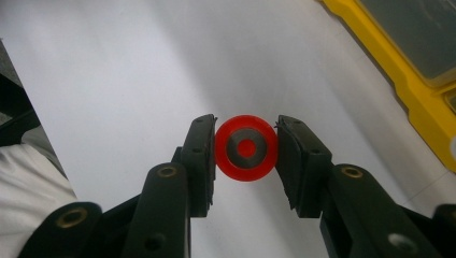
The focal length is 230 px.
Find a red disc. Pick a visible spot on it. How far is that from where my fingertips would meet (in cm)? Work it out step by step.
Where the fingertips would meet: at (246, 142), depth: about 11.2 cm
Red disc: at (242, 122), depth: about 9.9 cm
Forward = object depth - fingertip depth = 9.9 - 11.2 = -1.3 cm
Right of the fingertips: about -0.3 cm
Down from the fingertips: about -0.9 cm
Straight-line distance = sqrt(forward^2 + right^2 + down^2) = sqrt((-1.3)^2 + (-0.3)^2 + (-0.9)^2) = 1.6 cm
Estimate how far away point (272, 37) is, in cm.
22.2
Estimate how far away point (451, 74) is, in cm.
16.3
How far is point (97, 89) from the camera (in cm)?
21.3
